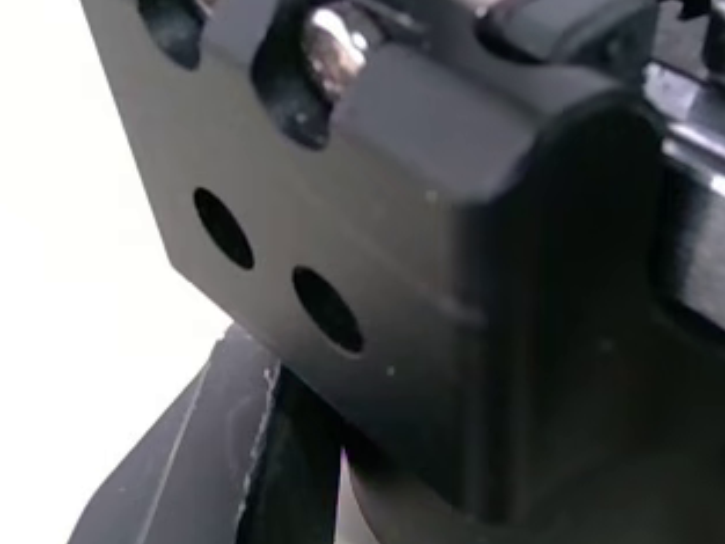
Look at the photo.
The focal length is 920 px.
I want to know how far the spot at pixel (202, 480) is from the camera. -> 65 mm
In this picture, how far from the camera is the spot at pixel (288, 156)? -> 54 mm
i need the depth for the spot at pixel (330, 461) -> 77 mm
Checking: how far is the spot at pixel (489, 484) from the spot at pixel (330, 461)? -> 24 mm
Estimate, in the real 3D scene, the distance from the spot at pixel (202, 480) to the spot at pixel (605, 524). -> 31 mm
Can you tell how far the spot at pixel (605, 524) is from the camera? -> 71 mm
